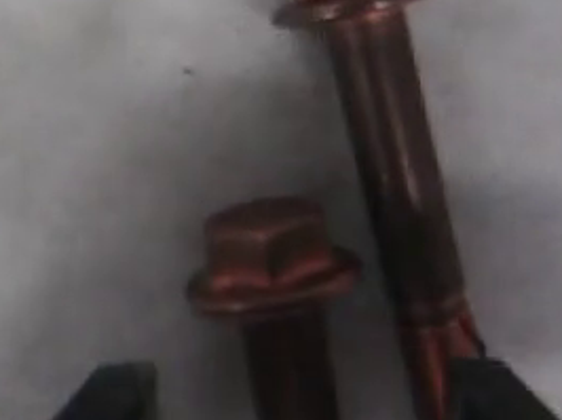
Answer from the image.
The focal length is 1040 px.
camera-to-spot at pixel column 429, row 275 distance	5 inches
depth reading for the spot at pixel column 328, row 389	5 inches
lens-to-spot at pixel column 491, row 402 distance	4 inches
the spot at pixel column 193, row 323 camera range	5 inches
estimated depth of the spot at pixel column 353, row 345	6 inches
